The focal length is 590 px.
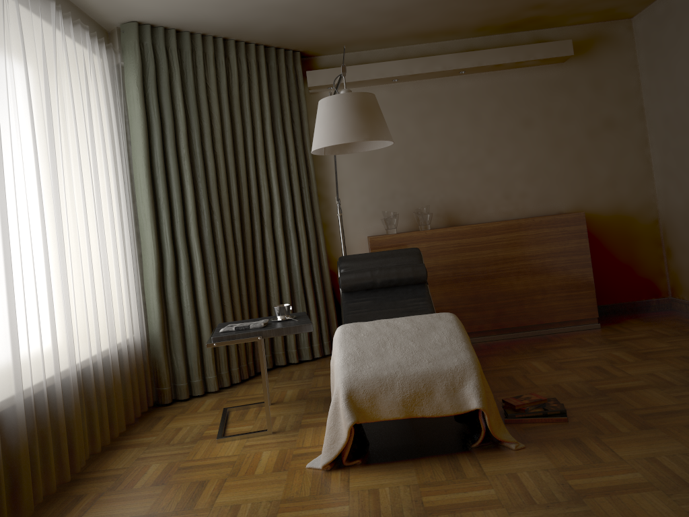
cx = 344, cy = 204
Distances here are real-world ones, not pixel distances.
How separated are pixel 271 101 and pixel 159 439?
2581mm

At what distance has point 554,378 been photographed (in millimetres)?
3377

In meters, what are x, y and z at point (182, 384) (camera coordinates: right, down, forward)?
(-1.04, 1.15, 3.81)

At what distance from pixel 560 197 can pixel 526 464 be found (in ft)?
10.3

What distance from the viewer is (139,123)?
12.5 feet

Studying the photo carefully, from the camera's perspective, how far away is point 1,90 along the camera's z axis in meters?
2.45

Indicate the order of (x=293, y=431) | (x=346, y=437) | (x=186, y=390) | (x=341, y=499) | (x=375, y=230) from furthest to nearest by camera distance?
(x=375, y=230) → (x=186, y=390) → (x=293, y=431) → (x=346, y=437) → (x=341, y=499)

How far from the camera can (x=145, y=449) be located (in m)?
2.99

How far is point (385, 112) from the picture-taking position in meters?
5.06

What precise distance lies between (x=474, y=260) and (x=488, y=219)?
58 centimetres

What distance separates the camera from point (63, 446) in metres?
2.57

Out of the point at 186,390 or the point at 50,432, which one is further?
the point at 186,390

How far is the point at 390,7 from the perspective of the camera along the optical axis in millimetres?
4125

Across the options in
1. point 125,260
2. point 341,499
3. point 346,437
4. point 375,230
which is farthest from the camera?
point 375,230

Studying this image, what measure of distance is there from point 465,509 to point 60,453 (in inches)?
68.0

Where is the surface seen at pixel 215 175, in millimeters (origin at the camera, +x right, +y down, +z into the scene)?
(-903, -207, 4164)

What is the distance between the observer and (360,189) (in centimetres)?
504

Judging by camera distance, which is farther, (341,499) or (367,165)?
(367,165)

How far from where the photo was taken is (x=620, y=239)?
16.4 feet

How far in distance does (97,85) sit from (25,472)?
207cm

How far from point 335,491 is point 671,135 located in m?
3.92

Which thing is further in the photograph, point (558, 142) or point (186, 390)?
point (558, 142)

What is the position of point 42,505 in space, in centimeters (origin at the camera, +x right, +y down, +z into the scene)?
(-125, 124, 245)
